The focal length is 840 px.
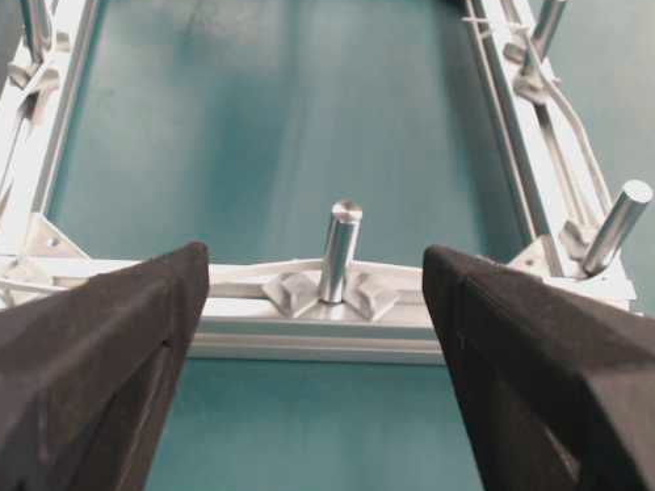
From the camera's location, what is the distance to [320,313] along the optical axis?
358mm

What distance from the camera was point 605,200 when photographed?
442mm

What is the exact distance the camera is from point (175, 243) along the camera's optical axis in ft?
1.348

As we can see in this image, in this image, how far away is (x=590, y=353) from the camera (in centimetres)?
9.7

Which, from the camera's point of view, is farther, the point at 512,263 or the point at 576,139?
the point at 576,139

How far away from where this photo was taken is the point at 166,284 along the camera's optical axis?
13.6 centimetres

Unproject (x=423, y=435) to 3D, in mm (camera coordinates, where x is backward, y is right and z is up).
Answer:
(-360, 41, -81)

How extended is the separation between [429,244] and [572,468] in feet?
1.119

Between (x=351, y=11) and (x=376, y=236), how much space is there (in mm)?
201

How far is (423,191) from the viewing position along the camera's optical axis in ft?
1.498

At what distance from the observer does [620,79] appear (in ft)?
1.792

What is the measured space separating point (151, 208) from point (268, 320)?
0.360 feet

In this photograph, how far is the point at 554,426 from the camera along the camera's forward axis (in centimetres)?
9.8

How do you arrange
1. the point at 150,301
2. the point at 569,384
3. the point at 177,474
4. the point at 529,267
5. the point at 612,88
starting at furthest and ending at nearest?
the point at 612,88
the point at 529,267
the point at 177,474
the point at 150,301
the point at 569,384

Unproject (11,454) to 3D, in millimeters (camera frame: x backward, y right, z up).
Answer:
(-89, -34, -23)

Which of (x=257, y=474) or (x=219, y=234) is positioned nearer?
(x=257, y=474)

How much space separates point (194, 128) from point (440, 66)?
0.549 ft

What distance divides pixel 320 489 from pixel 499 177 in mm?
214

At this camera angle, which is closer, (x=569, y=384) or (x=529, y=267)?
(x=569, y=384)

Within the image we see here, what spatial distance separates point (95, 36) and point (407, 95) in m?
0.196

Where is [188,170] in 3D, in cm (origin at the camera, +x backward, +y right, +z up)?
(-44.5, -7.5, 4.1)

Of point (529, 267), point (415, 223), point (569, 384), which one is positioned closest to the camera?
point (569, 384)

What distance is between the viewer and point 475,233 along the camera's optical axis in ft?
1.450
